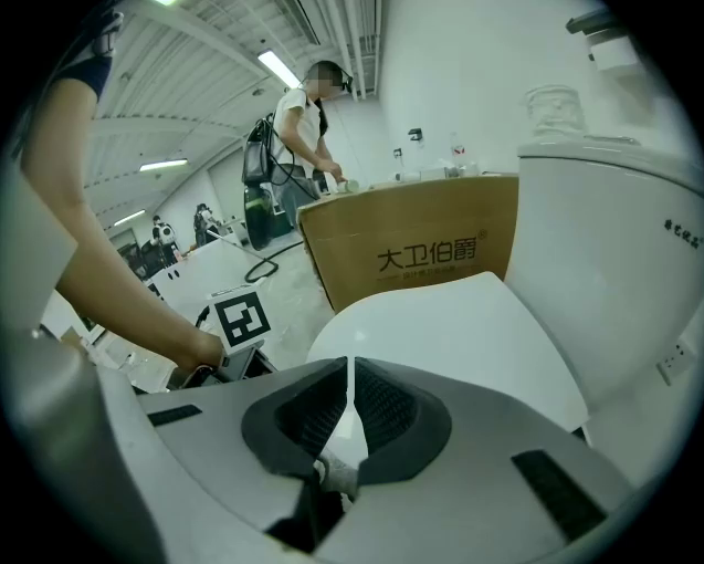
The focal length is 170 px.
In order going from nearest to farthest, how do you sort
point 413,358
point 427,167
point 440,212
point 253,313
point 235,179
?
point 253,313
point 413,358
point 440,212
point 427,167
point 235,179

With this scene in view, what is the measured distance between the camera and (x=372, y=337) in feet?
1.018

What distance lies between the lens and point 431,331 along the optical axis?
0.909ft

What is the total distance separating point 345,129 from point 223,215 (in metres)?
3.664

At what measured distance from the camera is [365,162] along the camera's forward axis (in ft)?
9.773

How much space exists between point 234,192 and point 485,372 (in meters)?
5.034

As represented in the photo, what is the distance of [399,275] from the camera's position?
1.868ft

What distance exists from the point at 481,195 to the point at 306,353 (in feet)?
3.242

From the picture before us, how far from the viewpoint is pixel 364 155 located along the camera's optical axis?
9.551 ft

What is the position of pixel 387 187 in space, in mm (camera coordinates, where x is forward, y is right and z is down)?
(425, 100, -266)

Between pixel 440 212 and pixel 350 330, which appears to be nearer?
pixel 350 330

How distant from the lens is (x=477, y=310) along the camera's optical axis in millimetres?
269

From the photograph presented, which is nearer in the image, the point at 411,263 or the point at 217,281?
the point at 411,263

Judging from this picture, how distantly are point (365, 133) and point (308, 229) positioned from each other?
3570mm

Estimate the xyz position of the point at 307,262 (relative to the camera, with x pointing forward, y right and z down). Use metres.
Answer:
(1.852, -0.504, -0.220)

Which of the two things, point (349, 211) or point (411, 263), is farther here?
point (411, 263)

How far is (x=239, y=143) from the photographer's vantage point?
108.50 inches

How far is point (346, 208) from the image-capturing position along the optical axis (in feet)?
1.536

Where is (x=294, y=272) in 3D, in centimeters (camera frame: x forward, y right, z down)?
(169.6, -60.4, -9.8)

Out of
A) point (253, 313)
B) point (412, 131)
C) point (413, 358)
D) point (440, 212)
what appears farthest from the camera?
point (412, 131)

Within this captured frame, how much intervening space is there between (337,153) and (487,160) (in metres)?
3.383

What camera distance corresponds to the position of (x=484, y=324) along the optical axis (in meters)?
0.241

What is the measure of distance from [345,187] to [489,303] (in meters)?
0.752
